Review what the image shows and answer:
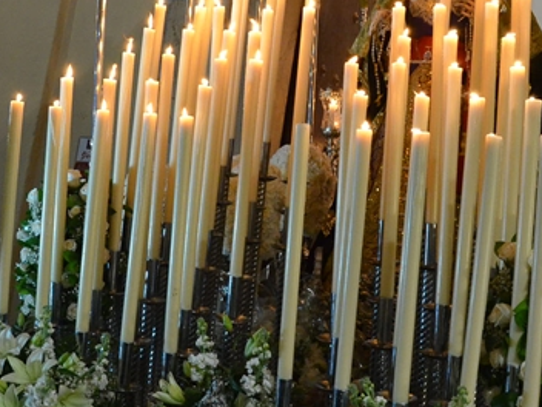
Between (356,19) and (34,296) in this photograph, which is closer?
(34,296)

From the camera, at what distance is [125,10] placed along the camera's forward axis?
5.44 m

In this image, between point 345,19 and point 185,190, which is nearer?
point 185,190

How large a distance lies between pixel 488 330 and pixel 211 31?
978mm

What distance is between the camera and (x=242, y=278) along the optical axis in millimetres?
2571

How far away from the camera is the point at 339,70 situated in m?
4.77

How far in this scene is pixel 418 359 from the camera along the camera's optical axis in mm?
2376

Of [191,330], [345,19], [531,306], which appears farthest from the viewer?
[345,19]

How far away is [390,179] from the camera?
237cm

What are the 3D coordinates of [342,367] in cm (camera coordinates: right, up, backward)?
(13, -30, -221)

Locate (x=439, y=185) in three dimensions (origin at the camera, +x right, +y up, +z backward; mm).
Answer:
(338, 36, -2406)

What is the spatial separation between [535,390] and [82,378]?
0.91m

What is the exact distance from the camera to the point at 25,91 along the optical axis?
230 inches

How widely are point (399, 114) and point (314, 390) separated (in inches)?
27.2

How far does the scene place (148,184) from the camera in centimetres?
262

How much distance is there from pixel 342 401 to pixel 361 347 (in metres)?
0.80

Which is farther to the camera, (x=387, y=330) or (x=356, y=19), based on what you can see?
(x=356, y=19)

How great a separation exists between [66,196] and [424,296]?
89 centimetres

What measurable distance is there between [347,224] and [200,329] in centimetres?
38

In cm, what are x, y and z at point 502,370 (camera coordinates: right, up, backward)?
(44, -32, -230)

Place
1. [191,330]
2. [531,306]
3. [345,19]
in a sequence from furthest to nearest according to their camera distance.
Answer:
1. [345,19]
2. [191,330]
3. [531,306]

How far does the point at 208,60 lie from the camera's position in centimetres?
308

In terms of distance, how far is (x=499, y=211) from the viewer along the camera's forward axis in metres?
2.43
